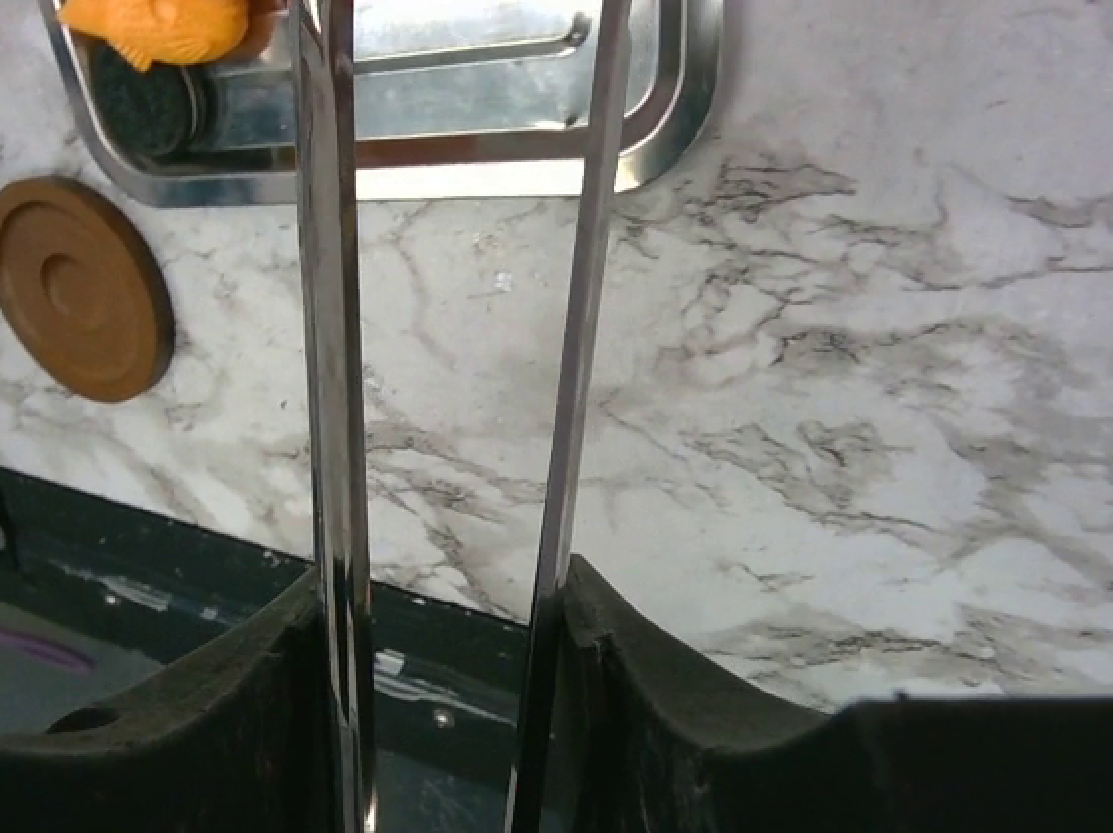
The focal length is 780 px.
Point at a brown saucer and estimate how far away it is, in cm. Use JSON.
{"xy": [76, 276], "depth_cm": 37.0}
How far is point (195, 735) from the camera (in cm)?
6.3
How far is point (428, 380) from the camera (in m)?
0.324
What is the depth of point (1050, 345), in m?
0.227
